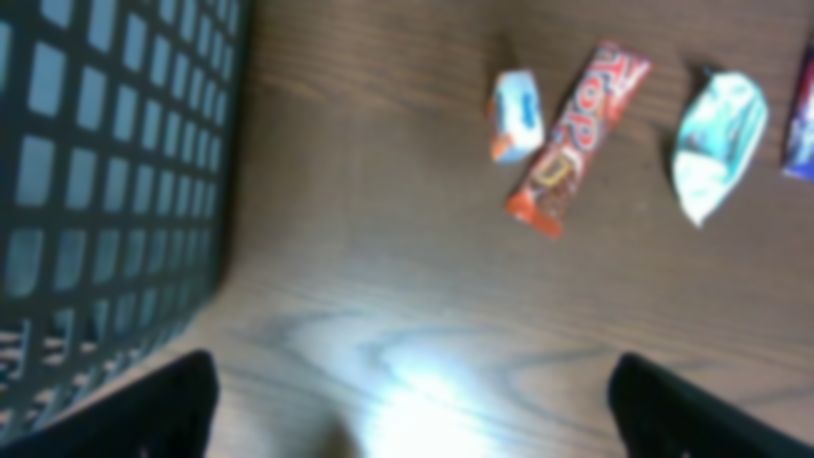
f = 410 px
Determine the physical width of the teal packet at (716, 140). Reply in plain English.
I'd estimate 0.058 m.
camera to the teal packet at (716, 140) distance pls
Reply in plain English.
Roughly 0.322 m from the viewpoint.
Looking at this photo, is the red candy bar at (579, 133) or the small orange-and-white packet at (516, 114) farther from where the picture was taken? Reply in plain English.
The red candy bar is further away.
